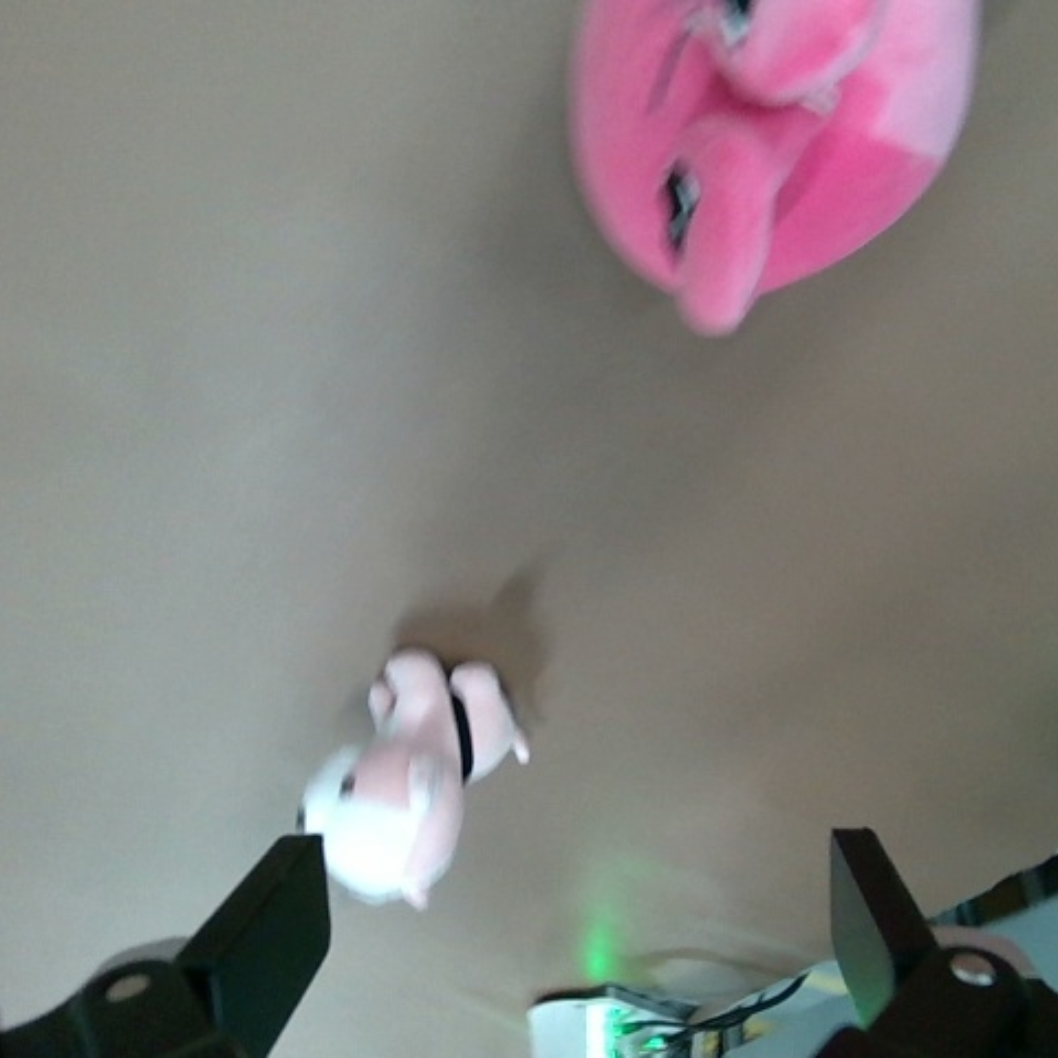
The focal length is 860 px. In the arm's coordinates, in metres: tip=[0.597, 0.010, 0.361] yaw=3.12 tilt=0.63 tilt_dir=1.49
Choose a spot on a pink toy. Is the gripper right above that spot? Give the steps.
Pink toy: pixel (754, 137)
Where the gripper would land: (632, 242)
Offset right in the picture: about 0.041 m
Offset up in the picture: about 0.067 m
Picture right, in the arm's axes = (cos(yaw), sin(yaw)) = (cos(3.12), sin(3.12)) = (-1.000, 0.022)
Picture up, in the arm's axes = (-sin(yaw), cos(yaw)) = (-0.022, -1.000)
Move = offset right * picture right + offset up * picture up = 0.041 * (-1.000, 0.022) + 0.067 * (-0.022, -1.000) = (-0.042, -0.066) m
New position = tip + move = (0.597, 0.010) + (-0.042, -0.066) = (0.555, -0.056) m
Distance to move = sqrt((-0.042)^2 + (-0.066)^2) = 0.078 m
Lined up (within 0.02 m)? 0.078 >= 0.02, so no
